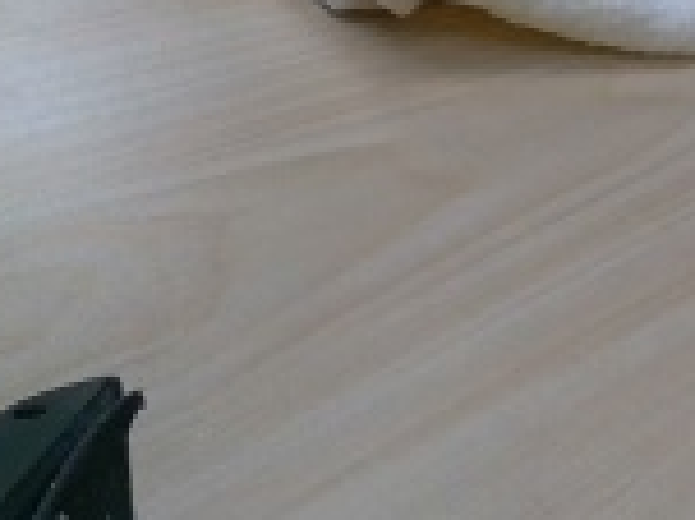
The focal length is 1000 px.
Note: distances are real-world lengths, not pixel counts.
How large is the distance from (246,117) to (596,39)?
0.10 meters

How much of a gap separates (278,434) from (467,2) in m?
0.13

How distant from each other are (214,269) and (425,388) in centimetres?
4.7

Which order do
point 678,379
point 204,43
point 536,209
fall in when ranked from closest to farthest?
point 678,379 → point 536,209 → point 204,43

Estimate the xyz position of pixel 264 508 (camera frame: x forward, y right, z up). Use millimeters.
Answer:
(157, -13, -40)

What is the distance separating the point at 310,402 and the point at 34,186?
7.3 cm

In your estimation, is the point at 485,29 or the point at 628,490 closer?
the point at 628,490

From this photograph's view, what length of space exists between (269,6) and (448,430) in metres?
0.13

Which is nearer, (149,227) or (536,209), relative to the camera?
(149,227)

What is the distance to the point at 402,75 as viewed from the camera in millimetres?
250

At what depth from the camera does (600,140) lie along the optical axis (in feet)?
0.80

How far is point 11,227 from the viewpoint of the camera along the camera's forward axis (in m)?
0.19

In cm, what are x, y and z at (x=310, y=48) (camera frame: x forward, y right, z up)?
(25.2, -0.9, 5.1)

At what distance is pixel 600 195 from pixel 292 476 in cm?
10.6

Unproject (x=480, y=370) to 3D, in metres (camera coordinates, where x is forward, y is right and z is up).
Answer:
(0.185, 0.025, -0.021)

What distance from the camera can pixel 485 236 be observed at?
0.694ft

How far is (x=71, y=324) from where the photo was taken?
178mm

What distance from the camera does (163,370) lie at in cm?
17.4

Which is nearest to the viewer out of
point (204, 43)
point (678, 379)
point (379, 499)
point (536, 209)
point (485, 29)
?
point (379, 499)

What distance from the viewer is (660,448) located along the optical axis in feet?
0.58

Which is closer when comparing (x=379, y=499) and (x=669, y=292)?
(x=379, y=499)

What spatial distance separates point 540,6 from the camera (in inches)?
10.11

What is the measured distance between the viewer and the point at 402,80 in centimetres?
24.8
